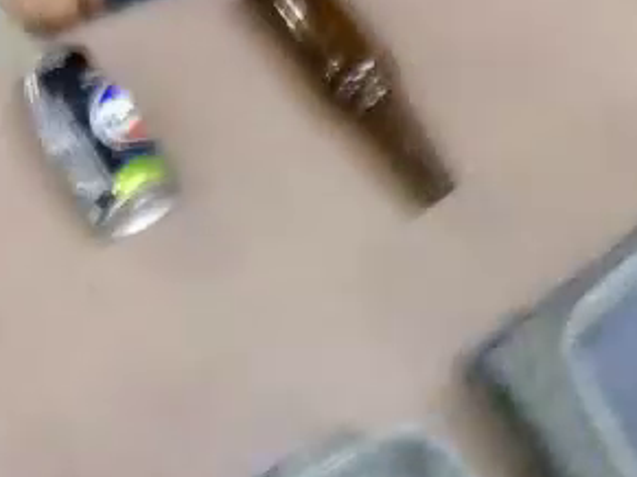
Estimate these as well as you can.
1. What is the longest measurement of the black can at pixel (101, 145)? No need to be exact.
12 cm
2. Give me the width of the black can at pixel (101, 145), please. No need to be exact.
6 cm
